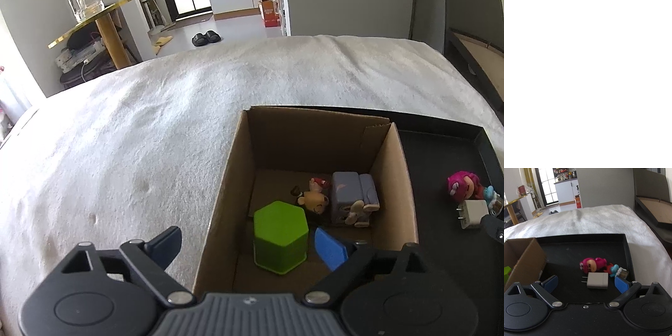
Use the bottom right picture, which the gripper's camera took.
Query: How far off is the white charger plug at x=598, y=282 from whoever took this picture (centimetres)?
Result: roughly 19.2 centimetres
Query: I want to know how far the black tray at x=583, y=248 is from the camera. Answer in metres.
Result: roughly 0.301 metres
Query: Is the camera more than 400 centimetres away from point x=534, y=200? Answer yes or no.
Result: no
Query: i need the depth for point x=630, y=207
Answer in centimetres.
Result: roughly 140.4 centimetres
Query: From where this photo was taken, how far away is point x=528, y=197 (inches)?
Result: roughly 82.5 inches
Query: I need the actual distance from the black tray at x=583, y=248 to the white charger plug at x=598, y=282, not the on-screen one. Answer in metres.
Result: roughly 0.137 metres
